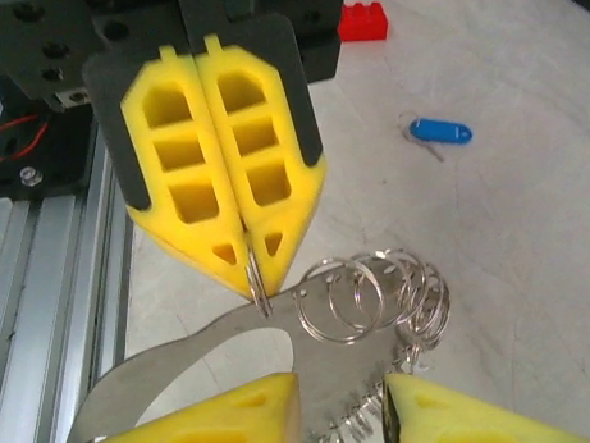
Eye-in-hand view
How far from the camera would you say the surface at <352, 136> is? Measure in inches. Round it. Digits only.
15
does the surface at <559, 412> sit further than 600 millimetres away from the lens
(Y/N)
N
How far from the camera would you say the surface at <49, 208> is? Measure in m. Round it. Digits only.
0.35
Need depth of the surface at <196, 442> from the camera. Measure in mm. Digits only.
73
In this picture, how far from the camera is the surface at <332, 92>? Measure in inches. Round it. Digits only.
17
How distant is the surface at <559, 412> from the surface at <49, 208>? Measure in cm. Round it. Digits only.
34
